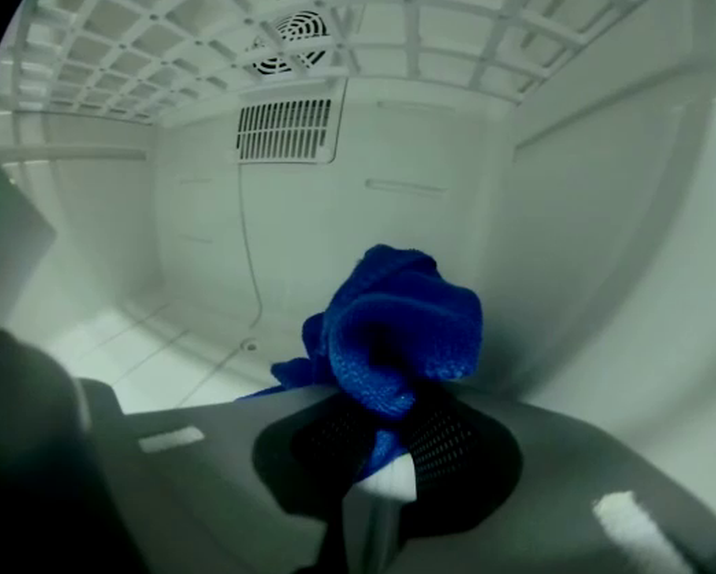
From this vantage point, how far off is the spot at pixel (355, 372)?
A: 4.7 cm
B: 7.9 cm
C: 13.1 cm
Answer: B
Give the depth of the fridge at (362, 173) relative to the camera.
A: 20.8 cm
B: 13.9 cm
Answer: B
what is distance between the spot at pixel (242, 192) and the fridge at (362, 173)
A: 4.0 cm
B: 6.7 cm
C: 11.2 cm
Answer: C
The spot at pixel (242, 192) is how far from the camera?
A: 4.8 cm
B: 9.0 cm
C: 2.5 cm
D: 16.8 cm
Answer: D
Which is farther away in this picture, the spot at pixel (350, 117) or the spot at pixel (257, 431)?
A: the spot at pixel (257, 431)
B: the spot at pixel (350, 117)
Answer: B
